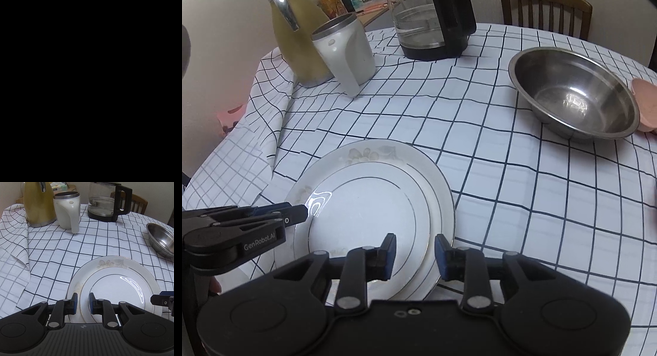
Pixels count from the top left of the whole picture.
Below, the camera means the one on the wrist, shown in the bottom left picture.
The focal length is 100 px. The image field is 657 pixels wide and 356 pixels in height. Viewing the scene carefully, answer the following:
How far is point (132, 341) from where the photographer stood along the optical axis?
0.133 ft

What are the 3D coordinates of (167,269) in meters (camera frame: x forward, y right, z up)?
(0.258, 0.270, 0.002)

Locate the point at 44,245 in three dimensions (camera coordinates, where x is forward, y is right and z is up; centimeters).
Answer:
(29.6, -13.4, 7.7)

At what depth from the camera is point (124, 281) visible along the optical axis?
21.2 centimetres

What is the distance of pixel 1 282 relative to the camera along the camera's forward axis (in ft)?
0.613

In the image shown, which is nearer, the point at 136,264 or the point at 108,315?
the point at 108,315

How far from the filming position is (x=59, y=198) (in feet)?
0.796

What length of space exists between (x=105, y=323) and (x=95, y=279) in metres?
0.150

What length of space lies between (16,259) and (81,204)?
47.4 centimetres

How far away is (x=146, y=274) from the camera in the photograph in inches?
8.12

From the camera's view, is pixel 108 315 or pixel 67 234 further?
pixel 67 234

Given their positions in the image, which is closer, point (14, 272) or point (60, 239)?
point (14, 272)

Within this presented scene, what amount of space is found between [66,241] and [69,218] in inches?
2.95

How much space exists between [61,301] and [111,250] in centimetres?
23.2

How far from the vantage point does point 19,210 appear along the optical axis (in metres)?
0.389

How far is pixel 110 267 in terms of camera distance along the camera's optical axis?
225 mm

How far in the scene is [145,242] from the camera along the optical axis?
325mm
